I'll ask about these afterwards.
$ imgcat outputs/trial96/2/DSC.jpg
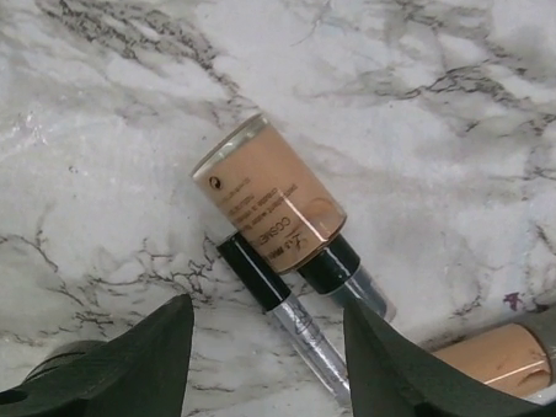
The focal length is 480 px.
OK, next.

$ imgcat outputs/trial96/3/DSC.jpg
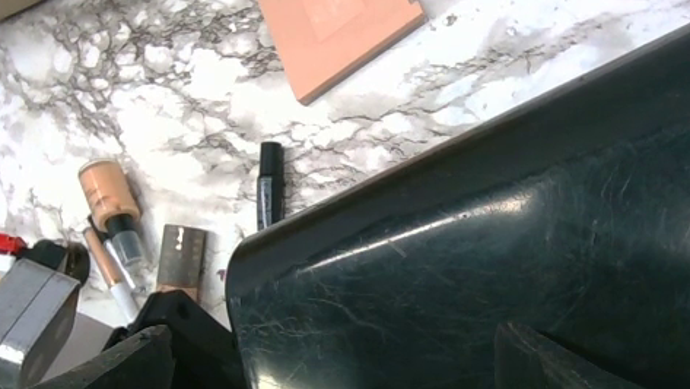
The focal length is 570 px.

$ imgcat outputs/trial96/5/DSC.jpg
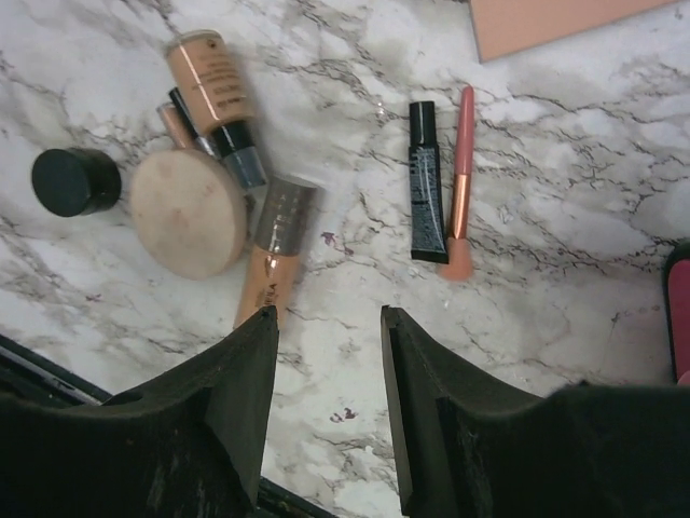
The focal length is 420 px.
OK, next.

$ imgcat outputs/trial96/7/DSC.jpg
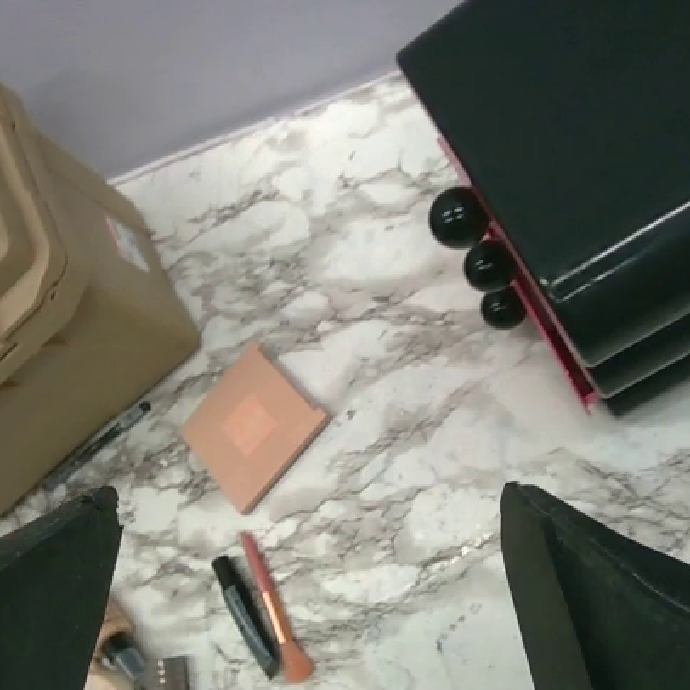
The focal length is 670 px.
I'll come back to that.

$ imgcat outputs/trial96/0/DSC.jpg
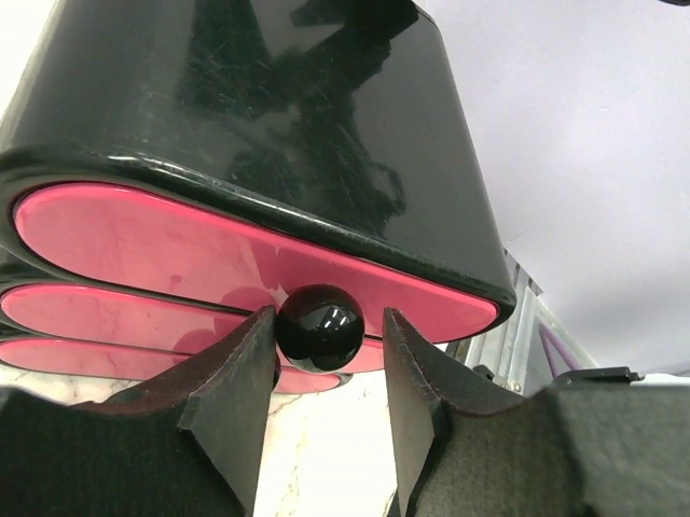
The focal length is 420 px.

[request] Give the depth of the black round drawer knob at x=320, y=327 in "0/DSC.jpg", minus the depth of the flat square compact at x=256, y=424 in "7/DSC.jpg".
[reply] -15.9 inches
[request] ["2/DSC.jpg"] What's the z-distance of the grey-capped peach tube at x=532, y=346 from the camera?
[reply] Approximately 8.1 inches
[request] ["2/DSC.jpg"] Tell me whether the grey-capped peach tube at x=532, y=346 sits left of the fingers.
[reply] No
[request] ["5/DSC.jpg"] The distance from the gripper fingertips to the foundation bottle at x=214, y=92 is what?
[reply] Approximately 6.6 inches
